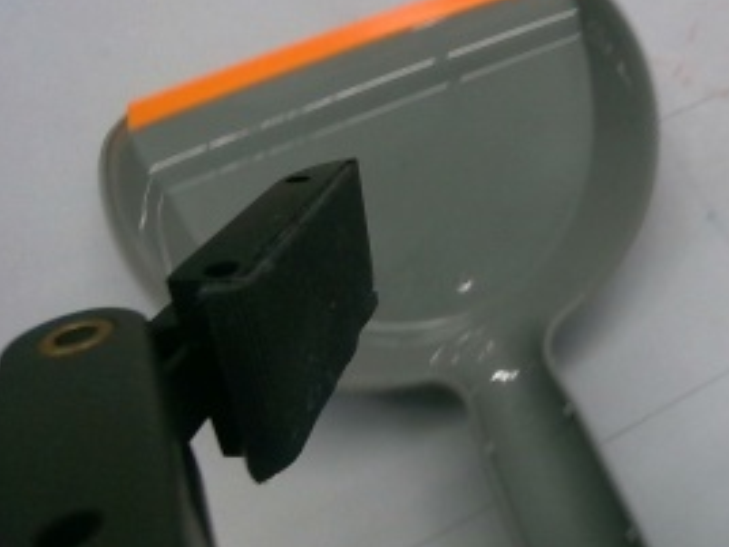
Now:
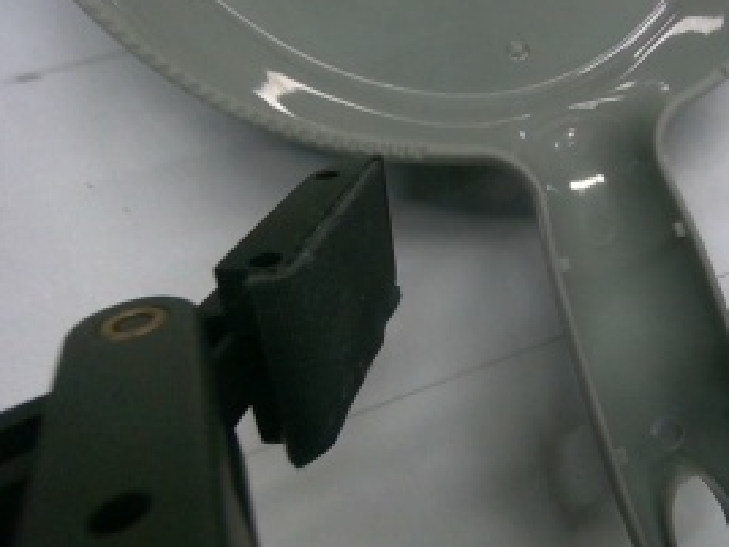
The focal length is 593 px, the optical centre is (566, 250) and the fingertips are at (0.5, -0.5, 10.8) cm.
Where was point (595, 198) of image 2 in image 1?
[515, 387]
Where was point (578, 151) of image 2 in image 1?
[496, 356]
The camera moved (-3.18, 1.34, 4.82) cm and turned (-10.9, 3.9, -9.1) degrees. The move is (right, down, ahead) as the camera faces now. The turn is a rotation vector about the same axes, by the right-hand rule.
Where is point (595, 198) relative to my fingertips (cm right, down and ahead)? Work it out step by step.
Match in image 1: (515, 387)
Lens distortion: small
Corrected for the turn = (515, 387) rotated by (10.9, -3.9, 9.1) degrees = (464, 260)
Shift in x = 464 - 595 = -131 px
Pixels from centre = 464 - 566 = -102 px
Depth = (focal length * move right - pixels from centre * move ahead) / shift = (593 * (-3.18) - (-102) * 4.82) / (-131) = (-1885.74 - (-491.64)) / (-131) = -1394.1 / (-131) = 10.6 cm
Right of the camera = (x - centre x) * depth / focal length = (595 - 566) * 10.6 / 593 = 0.5 cm
Down from the camera = (y - centre y) * depth / focal length = (198 - 250) * 10.6 / 593 = -0.9 cm
Offset = (right, down, depth) - fingertips = (0.5, -0.9, 10.6) - (0.5, -0.5, 10.8) = (0.0, -0.4, -0.2) cm
Between the fingers? yes
